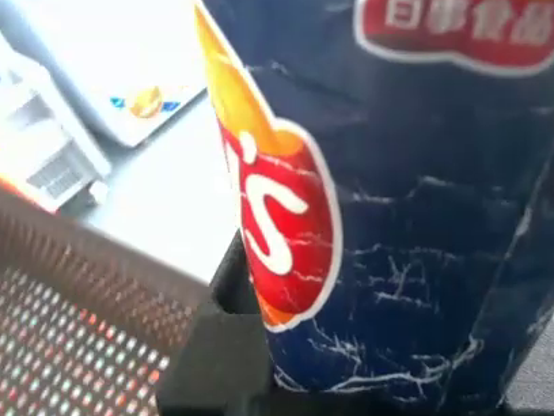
**Question:** What's the distance from my viewpoint to the spot at (46, 360)? (in cm) Answer in a sentence.
**Answer:** I'd say 33.3 cm.

**Question:** What's the distance from my viewpoint to the spot at (167, 325)? (in cm) Answer in a sentence.
**Answer:** I'd say 28.9 cm.

**Question:** What's the distance from my viewpoint to the spot at (21, 407)? (in cm) Answer in a sentence.
**Answer:** I'd say 31.7 cm.

**Question:** What's the distance from my viewpoint to the spot at (140, 335)? (in cm) Answer in a sentence.
**Answer:** I'd say 32.1 cm.

**Question:** What's the distance from my viewpoint to the spot at (45, 409)? (in cm) Answer in a sentence.
**Answer:** I'd say 31.2 cm.

**Question:** What's the distance from my viewpoint to the spot at (151, 297)? (in cm) Answer in a sentence.
**Answer:** I'd say 27.8 cm.

**Question:** how far between the spot at (151, 297) and the spot at (167, 325)
(in cm) Tell me briefly.
**Answer:** Roughly 2.4 cm.

